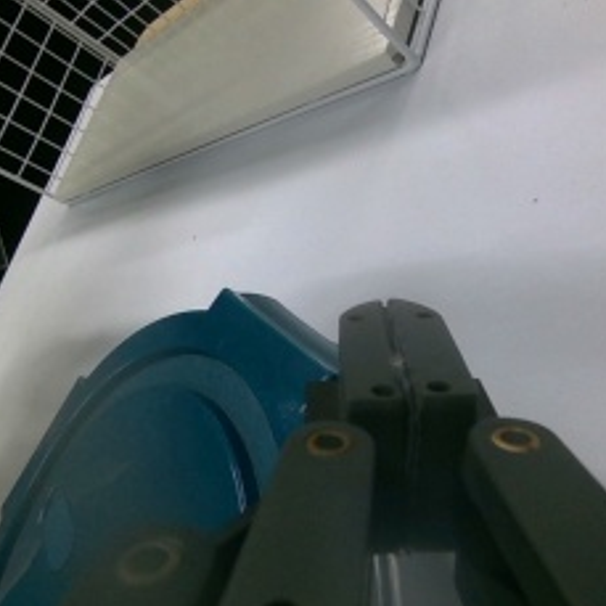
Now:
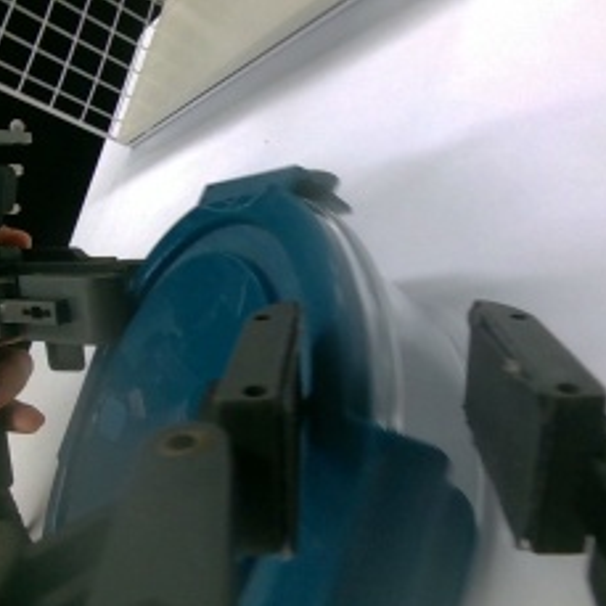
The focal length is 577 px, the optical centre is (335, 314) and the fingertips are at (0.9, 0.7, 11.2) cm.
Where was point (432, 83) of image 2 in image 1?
[353, 213]
